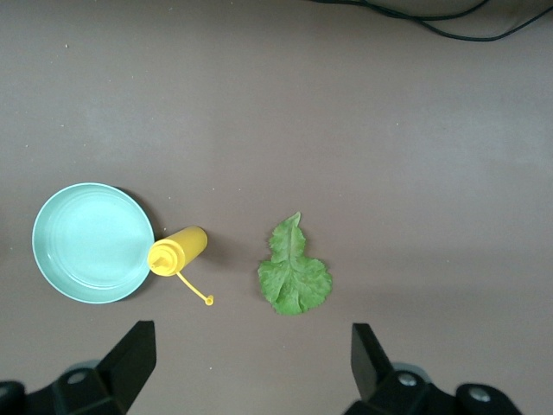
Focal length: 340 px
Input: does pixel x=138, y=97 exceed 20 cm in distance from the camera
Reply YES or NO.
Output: YES
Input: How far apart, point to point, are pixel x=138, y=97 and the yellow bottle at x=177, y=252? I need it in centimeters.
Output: The distance is about 28.2 cm.
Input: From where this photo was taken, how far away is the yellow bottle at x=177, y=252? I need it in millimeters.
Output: Roughly 418 mm.
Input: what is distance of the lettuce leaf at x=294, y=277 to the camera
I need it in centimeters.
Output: 55.3 cm.
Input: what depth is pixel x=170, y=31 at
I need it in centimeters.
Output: The depth is 52.7 cm.
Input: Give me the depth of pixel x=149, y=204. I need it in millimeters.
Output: Roughly 554 mm.
